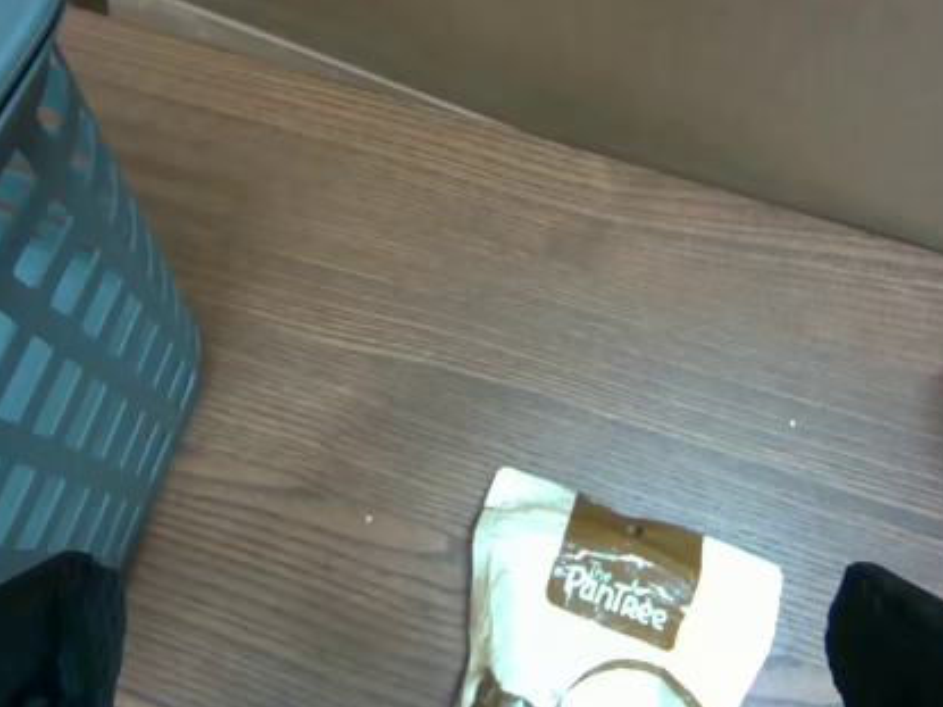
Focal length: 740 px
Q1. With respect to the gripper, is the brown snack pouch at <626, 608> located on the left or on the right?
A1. Right

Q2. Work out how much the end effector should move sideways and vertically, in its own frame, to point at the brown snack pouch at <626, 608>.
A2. 3.0 inches right and 8.0 inches down

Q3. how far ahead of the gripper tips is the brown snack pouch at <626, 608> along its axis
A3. ~7.5 inches

